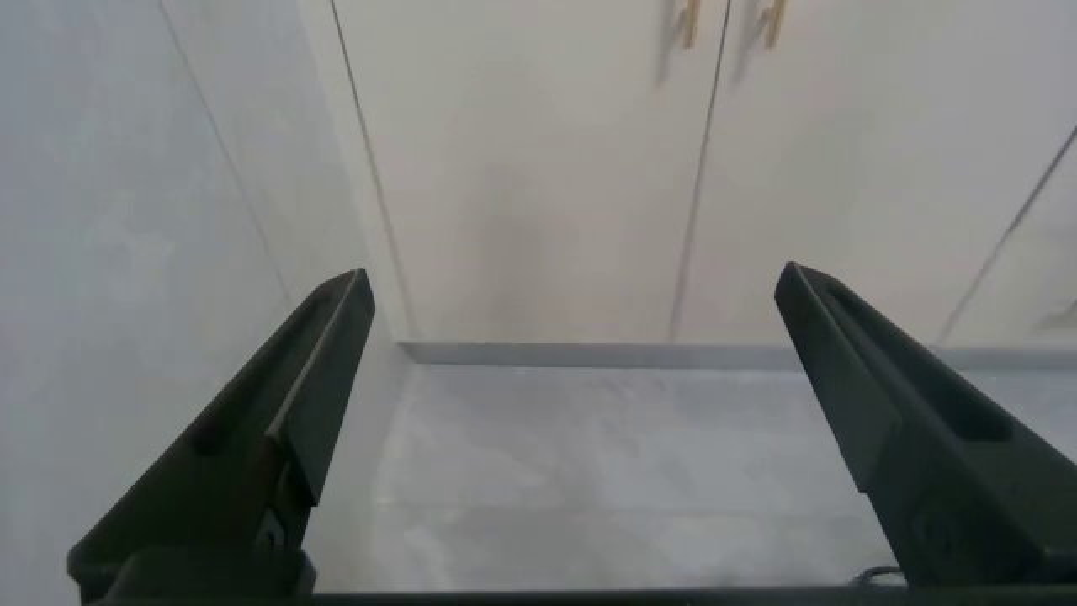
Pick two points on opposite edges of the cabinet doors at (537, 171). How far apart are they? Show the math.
Physical size ≈ 34.0 cm
Opposite edges: (372, 171), (697, 171)
Size in the image = 697 - 372 = 325 px
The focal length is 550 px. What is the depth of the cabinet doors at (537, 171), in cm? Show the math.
Distance = focal length * physical size / size in the image = 550 * 34.0 / 325 = 57.5 cm
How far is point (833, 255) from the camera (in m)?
0.64
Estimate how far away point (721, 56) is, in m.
0.50
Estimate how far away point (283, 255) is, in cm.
46.8
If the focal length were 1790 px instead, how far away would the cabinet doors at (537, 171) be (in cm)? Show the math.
Distance = focal length * physical size / size in the image = 1790 * 34.0 / 325 = 187.3 cm
